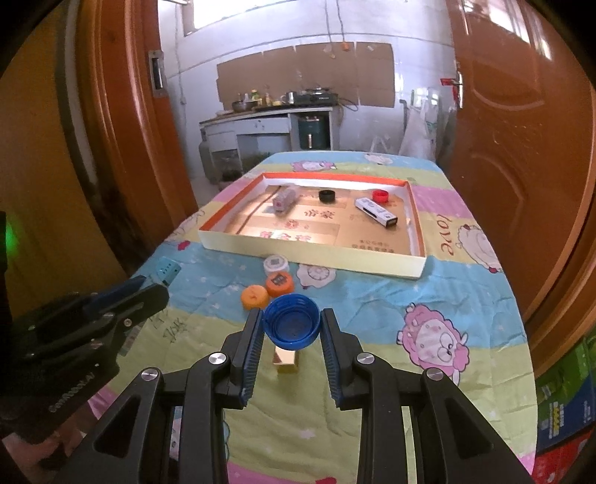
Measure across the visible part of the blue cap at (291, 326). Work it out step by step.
Physical size: about 3.1 cm
Opposite edges: (291, 293), (291, 351)
Size in pixels = 351 - 293 = 58 px
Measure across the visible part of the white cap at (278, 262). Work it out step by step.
Physical size: about 2.9 cm
Opposite edges: (263, 266), (288, 261)
Size in pixels = sqrt((288 - 263)^2 + (266 - 261)^2) = 25 px
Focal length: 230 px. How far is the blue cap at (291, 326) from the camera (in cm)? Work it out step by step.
Distance = focal length * physical size / size in pixels = 230 * 3.1 / 58 = 12.3 cm
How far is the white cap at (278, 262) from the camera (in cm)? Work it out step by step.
Distance = focal length * physical size / size in pixels = 230 * 2.9 / 25 = 26.7 cm
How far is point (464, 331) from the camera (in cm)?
17.5
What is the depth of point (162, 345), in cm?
20.2
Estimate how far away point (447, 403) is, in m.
0.052
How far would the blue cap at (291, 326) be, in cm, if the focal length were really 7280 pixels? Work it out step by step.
Distance = focal length * physical size / size in pixels = 7280 * 3.1 / 58 = 389.1 cm
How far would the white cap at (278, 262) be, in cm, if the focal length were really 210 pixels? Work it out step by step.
Distance = focal length * physical size / size in pixels = 210 * 2.9 / 25 = 24.4 cm
